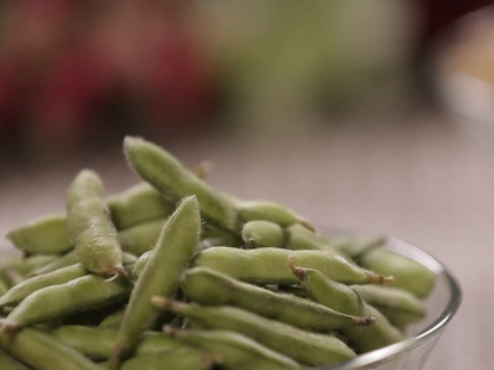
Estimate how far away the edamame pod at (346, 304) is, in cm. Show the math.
Edge pixels: (293, 258), (382, 347)
Physical span ~ 3.6 cm
Span in pixels = sqrt((382 - 293)**2 + (347 - 258)**2) = 126 px
Focal length ~ 1750 px
Distance from the camera = focal length * physical span / span in pixels = 1750 * 3.6 / 126 = 50.0 cm
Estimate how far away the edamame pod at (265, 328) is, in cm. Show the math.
Edge pixels: (153, 301), (351, 359)
Physical span ~ 5.6 cm
Span in pixels = sqrt((351 - 153)**2 + (359 - 301)**2) = 206 px
Distance from the camera = focal length * physical span / span in pixels = 1750 * 5.6 / 206 = 47.6 cm
